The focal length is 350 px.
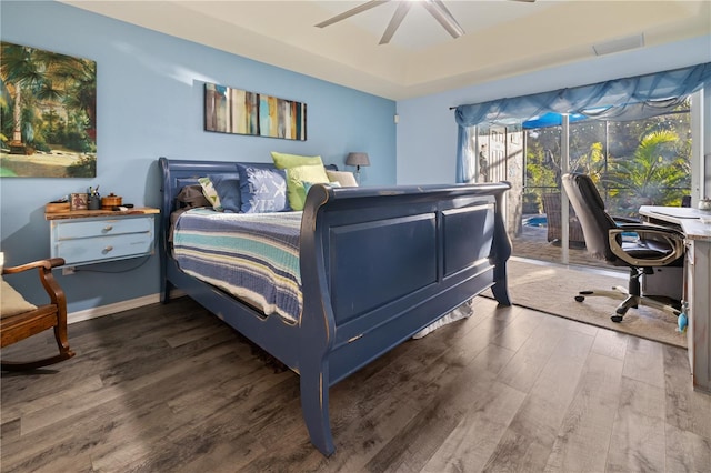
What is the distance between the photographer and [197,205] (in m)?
2.96

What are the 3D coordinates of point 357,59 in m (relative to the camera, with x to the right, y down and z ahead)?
(0.02, -2.02, 3.94)

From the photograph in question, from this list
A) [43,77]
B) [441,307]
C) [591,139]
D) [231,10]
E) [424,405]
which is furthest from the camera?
[591,139]

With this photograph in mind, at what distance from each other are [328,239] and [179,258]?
1734 mm

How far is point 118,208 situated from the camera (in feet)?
8.37

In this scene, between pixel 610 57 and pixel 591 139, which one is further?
pixel 591 139

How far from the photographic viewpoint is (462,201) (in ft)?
7.19

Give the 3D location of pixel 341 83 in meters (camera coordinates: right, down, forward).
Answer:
(-0.18, -1.97, 4.47)

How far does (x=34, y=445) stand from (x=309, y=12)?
367 cm

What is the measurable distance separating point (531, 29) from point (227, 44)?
10.1 feet

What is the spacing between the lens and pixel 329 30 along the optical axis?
3598mm

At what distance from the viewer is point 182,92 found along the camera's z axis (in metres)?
3.04

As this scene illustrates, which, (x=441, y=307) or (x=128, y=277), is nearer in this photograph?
(x=441, y=307)

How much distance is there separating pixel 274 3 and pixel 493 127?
11.1 ft

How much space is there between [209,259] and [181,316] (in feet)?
2.85

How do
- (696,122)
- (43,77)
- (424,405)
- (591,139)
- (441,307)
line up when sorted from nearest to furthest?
(424,405), (441,307), (43,77), (696,122), (591,139)

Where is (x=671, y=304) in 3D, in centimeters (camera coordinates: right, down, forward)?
(227, 49, 248)

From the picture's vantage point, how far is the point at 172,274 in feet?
9.25

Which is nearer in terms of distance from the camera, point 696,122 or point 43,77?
point 43,77

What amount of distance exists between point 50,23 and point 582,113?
493 centimetres

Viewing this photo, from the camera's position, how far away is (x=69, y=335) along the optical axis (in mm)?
2324

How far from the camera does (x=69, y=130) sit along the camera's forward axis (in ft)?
8.13

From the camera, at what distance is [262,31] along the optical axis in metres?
3.02
